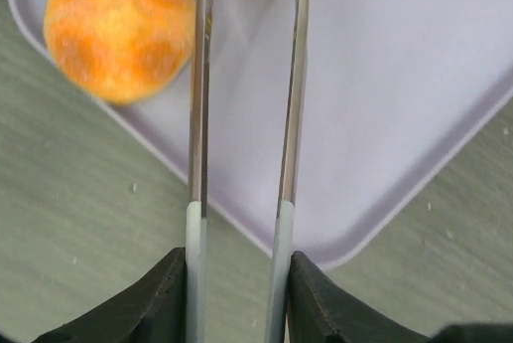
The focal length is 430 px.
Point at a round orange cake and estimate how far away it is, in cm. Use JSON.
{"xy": [119, 7], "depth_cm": 17.5}
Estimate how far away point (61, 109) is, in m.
0.219
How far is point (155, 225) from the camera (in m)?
0.234
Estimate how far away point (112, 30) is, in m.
0.176
